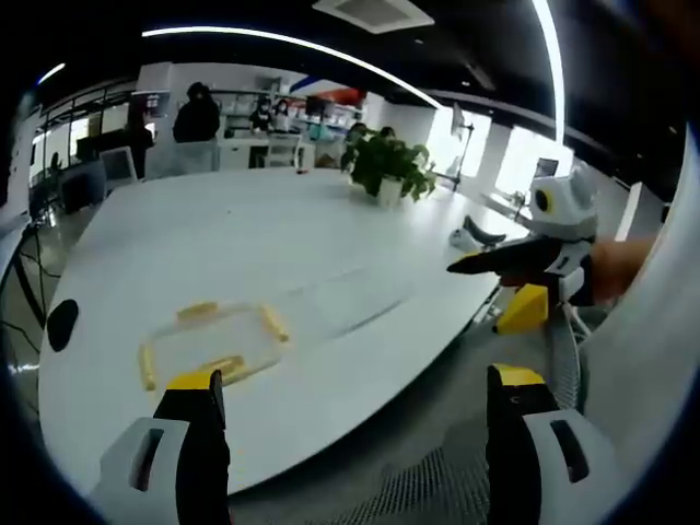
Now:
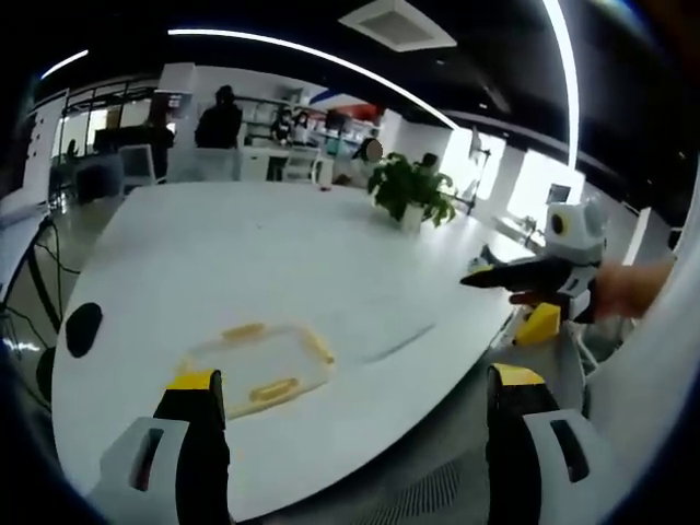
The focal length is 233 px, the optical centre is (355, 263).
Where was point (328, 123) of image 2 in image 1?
[309, 109]
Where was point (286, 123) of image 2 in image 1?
[265, 112]
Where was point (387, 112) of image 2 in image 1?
[369, 95]
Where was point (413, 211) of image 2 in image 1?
[390, 186]
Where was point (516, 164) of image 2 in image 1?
[503, 141]
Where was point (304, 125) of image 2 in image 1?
[285, 113]
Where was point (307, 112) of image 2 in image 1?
[288, 100]
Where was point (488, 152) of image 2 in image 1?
[471, 127]
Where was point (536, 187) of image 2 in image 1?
[523, 163]
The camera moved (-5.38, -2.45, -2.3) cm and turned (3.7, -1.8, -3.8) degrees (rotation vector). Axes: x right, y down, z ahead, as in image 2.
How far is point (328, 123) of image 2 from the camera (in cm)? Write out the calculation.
Match in image 1: (309, 109)
Lens distortion: too large to triangulate
Estimated depth ~ 378.9 cm
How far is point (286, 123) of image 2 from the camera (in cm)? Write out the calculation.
Match in image 1: (265, 112)
Lens distortion: too large to triangulate
Estimated depth ~ 379.4 cm
